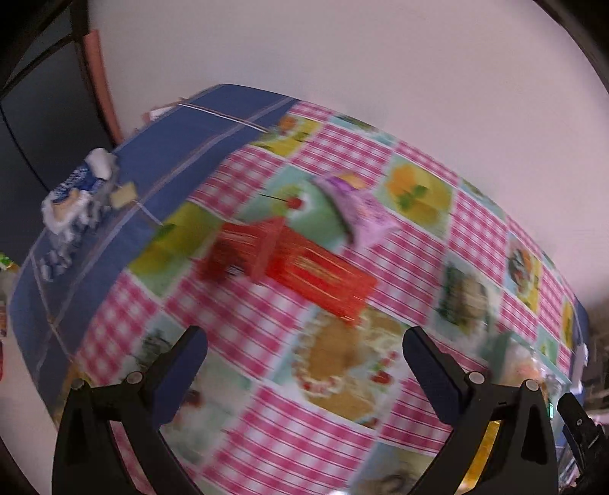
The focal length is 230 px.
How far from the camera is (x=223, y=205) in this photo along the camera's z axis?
261mm

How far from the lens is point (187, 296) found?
0.210 m

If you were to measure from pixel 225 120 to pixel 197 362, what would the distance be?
40.2 cm

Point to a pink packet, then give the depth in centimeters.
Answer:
(361, 217), 23.5 centimeters

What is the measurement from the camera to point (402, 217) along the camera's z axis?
28.2 centimetres

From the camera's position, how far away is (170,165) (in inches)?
11.30

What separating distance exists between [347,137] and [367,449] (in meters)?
0.415

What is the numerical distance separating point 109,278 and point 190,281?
11.3cm

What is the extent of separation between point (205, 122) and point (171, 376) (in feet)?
1.375

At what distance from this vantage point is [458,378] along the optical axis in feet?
0.204

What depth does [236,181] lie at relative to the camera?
27.9cm

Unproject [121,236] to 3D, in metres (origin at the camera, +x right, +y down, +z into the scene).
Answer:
(-0.228, -0.032, 0.229)

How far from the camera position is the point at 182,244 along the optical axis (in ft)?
0.765

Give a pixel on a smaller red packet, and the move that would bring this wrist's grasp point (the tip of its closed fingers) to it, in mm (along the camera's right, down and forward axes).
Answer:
[243, 248], offset (-47, -45, 50)

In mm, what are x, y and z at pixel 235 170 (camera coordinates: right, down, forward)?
(-91, -122, 287)

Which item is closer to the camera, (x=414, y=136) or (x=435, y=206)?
(x=435, y=206)

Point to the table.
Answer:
(266, 438)

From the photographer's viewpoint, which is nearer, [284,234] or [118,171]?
[284,234]

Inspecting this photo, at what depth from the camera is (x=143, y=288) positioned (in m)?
0.206
